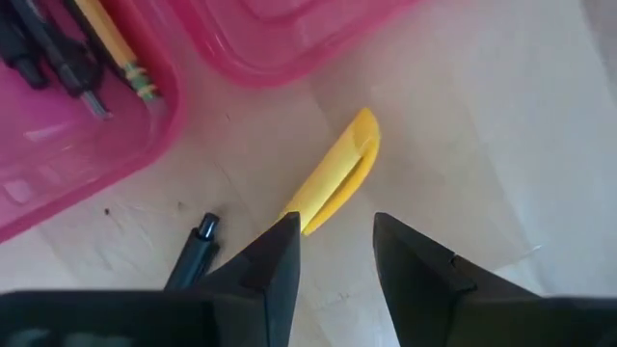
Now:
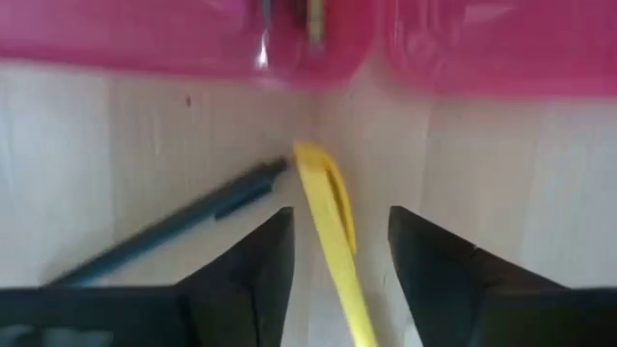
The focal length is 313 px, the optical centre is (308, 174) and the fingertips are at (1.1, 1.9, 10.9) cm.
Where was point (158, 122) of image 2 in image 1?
[99, 242]
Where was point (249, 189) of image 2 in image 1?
[196, 258]
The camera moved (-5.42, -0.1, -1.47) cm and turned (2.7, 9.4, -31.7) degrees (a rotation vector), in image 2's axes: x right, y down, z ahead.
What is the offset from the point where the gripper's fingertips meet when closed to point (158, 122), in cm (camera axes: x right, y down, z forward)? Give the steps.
Match in image 1: (99, 242)
Lens distortion: small
Corrected for the turn = (99, 242) rotated by (-2.7, -9.4, 31.7) degrees = (6, 114)
Parallax in x = 6 - 158 = -152 px
Pixels from centre = 6 - 308 = -302 px
Depth = (focal length × move right - pixels from centre × move ahead) / parallax = (313 × (-5.42) - (-302) × (-1.47)) / (-152) = (-1696.46 - 443.94) / (-152) = -2140.4 / (-152) = 14.1 cm
Right of the camera = (x - centre x) × depth / focal length = (158 - 308) × 14.1 / 313 = -6.8 cm
Down from the camera = (y - centre y) × depth / focal length = (122 - 174) × 14.1 / 313 = -2.3 cm
From the fingertips = (right, down, depth) - fingertips = (-6.8, -2.3, 14.1) - (1.1, 1.9, 10.9) = (-7.9, -4.2, 3.2) cm
Would the fingertips close on that exact spot? no
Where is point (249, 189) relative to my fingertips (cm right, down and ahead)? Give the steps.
Match in image 1: (196, 258)
Lens distortion: small
Corrected for the turn = (196, 258) rotated by (-2.7, -9.4, 31.7) degrees = (99, 188)
Parallax in x = 99 - 249 = -150 px
Pixels from centre = 99 - 308 = -209 px
Depth = (focal length × move right - pixels from centre × move ahead) / parallax = (313 × (-5.42) - (-209) × (-1.47)) / (-150) = (-1696.46 - 307.23) / (-150) = -2003.69 / (-150) = 13.4 cm
Right of the camera = (x - centre x) × depth / focal length = (249 - 308) × 13.4 / 313 = -2.5 cm
Down from the camera = (y - centre y) × depth / focal length = (189 - 174) × 13.4 / 313 = 0.6 cm
From the fingertips = (right, down, depth) - fingertips = (-2.5, 0.6, 13.4) - (1.1, 1.9, 10.9) = (-3.6, -1.3, 2.5) cm
Would the fingertips close on that exact spot? no
